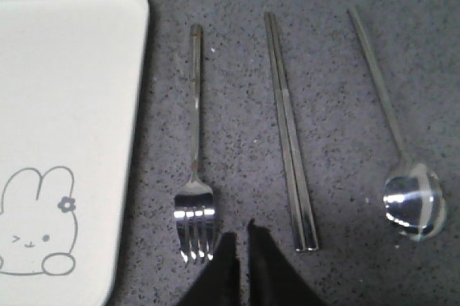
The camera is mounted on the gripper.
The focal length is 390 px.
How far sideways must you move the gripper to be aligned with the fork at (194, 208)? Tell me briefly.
3.0 centimeters left.
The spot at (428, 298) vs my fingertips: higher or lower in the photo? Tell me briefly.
The spot at (428, 298) is lower in the photo.
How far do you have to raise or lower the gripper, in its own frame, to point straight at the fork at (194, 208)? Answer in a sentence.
For the arm to point straight at the fork at (194, 208), its up/down shift in the gripper's own frame is 4.5 centimeters down.
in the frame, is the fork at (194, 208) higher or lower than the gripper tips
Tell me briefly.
The fork at (194, 208) is higher in the frame.
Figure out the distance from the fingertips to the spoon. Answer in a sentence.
I'd put it at 16.3 centimeters.
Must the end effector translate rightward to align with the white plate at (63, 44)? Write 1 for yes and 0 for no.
0
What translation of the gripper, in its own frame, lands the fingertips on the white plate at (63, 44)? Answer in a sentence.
Shift 14.1 centimeters left, 3.9 centimeters up and 22.4 centimeters forward.
